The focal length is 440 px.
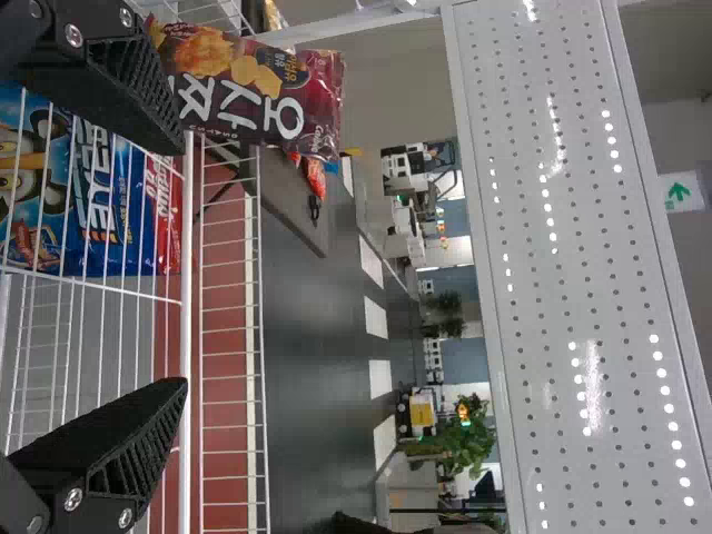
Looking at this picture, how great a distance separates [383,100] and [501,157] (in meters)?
1.82

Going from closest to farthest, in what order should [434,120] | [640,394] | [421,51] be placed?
[640,394], [421,51], [434,120]

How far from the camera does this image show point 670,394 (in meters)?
0.40

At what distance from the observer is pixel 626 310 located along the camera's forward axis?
1.383 ft

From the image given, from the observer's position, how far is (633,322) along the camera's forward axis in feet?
1.37

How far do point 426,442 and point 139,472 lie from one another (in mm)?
7594

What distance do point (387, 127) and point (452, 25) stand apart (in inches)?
74.59

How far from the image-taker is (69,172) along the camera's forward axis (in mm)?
461

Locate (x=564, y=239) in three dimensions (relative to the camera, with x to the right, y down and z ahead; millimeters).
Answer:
(209, -25, 448)

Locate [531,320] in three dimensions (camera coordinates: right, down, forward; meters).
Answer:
(0.171, 0.057, 0.439)

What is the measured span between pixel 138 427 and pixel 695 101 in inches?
112.72

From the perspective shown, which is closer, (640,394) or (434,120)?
(640,394)

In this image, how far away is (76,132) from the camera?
46.8 centimetres

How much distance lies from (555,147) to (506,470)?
0.34 m

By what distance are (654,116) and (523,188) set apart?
7.730 ft

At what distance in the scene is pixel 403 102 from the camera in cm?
217.2

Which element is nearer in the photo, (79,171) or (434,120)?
(79,171)

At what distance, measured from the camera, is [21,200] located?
452 mm

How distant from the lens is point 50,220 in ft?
1.49

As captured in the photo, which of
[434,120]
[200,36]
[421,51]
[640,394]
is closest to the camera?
[640,394]

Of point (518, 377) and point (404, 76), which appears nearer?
point (518, 377)

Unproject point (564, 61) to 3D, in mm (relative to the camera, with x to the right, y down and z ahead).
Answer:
(226, -226, 482)

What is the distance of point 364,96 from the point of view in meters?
2.14
